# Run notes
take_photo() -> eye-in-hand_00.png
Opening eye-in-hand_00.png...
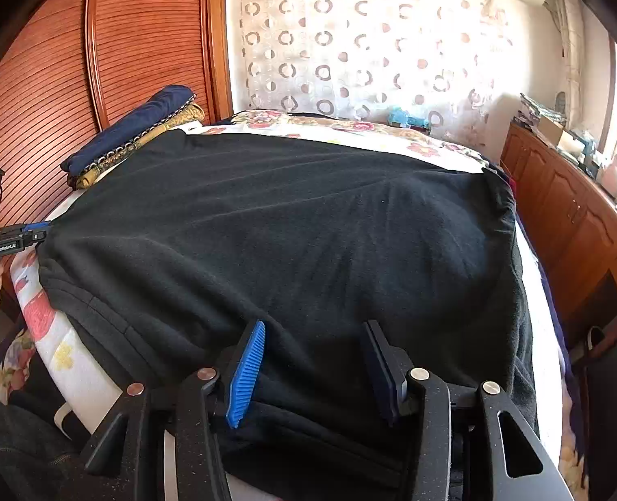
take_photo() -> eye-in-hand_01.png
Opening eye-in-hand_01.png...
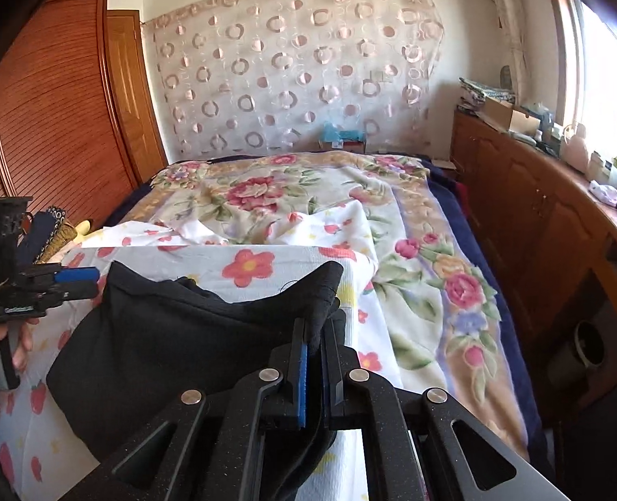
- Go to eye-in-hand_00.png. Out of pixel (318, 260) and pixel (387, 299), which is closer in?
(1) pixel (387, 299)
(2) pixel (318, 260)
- (1) pixel (387, 299)
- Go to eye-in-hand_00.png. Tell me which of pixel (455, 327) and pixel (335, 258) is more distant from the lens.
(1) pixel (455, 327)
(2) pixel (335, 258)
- (2) pixel (335, 258)
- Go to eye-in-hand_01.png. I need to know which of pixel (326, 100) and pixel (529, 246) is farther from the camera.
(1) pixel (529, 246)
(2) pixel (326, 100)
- (2) pixel (326, 100)
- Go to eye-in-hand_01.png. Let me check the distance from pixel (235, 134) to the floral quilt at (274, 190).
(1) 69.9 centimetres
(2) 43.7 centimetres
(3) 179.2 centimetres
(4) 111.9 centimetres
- (4) 111.9 centimetres
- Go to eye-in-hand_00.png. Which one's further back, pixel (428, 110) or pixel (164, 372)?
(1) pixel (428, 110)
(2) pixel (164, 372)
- (1) pixel (428, 110)
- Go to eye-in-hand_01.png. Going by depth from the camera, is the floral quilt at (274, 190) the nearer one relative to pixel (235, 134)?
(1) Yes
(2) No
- (1) Yes
